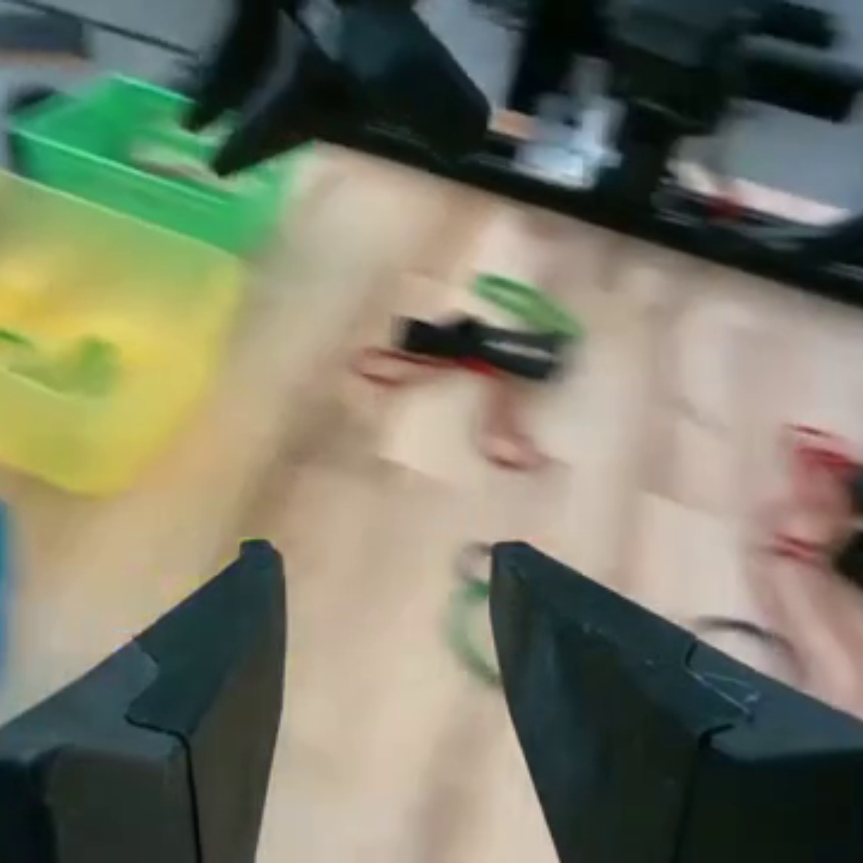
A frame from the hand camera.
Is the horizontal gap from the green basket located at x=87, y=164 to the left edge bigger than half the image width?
no
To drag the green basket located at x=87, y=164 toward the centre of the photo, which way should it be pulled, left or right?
right
